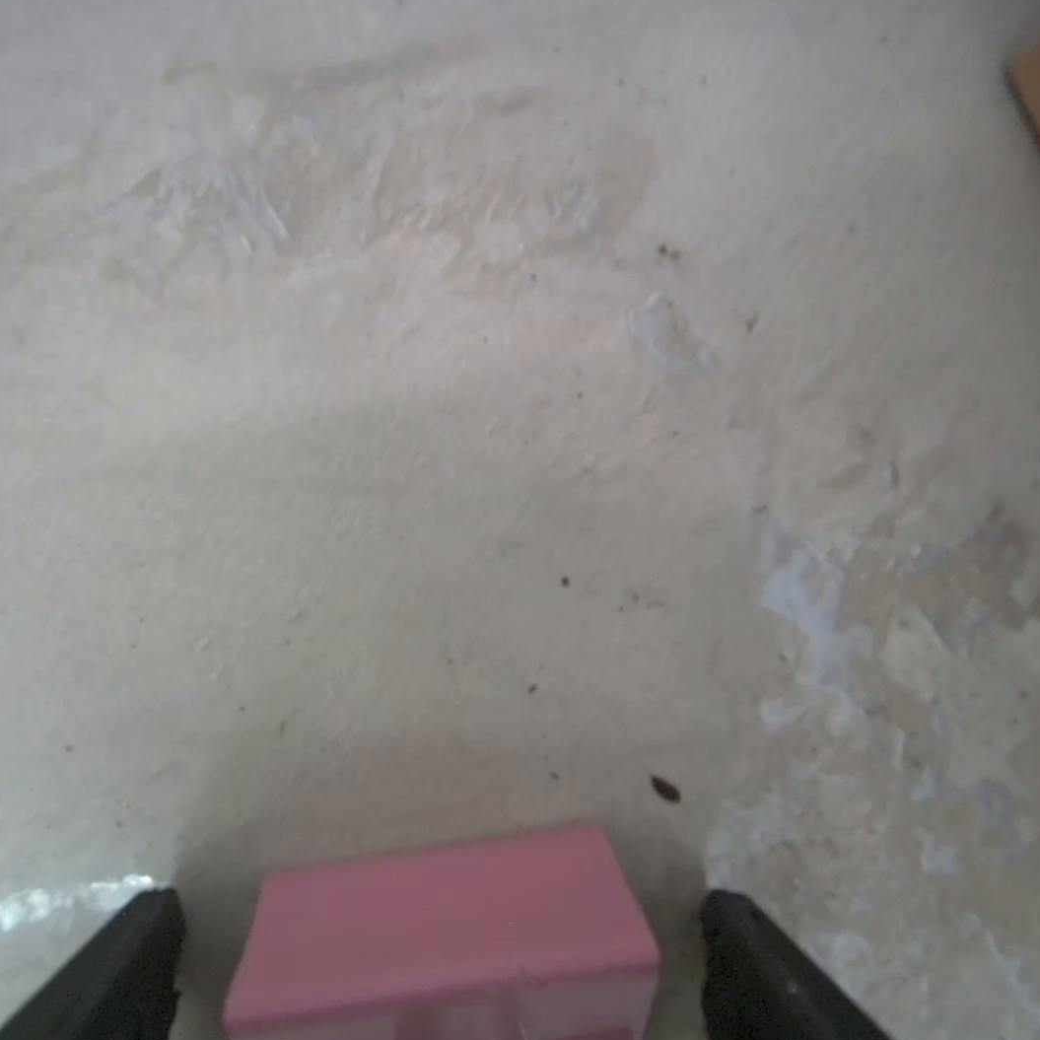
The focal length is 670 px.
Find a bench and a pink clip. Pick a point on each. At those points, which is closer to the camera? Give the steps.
Bench: pixel (430, 464), depth ≈ 10.6 cm
Pink clip: pixel (445, 947), depth ≈ 8.3 cm
Comparison: 8.3 < 10.6
Closer to the camera: pink clip
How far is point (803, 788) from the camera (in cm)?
10.3
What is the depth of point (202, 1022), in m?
0.099
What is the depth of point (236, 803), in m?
0.101
